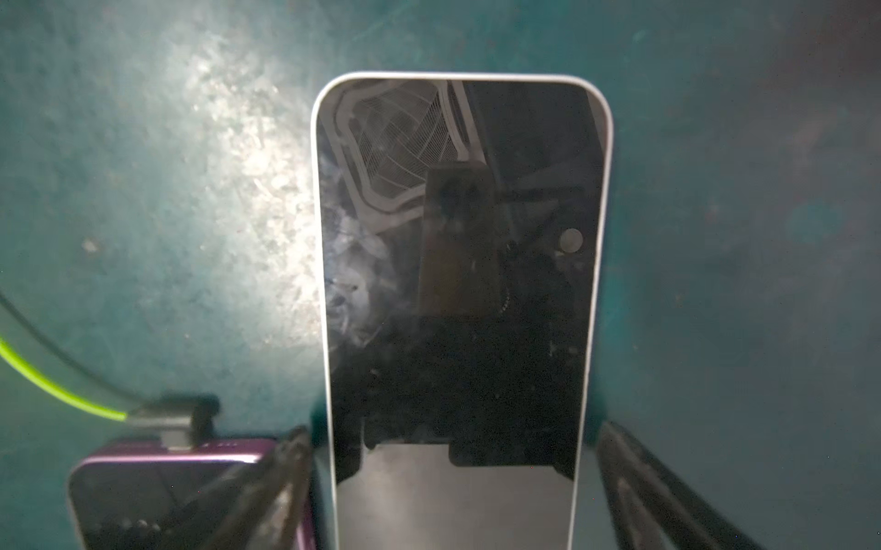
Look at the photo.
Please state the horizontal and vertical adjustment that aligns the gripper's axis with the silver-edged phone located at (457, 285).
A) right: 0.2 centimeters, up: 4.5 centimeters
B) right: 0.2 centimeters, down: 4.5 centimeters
A) right: 0.2 centimeters, up: 4.5 centimeters
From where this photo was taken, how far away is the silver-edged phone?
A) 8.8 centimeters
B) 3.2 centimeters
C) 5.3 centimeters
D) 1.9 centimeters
A) 8.8 centimeters
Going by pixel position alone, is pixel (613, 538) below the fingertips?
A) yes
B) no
A) yes
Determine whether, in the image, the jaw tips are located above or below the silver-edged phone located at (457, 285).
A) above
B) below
B) below
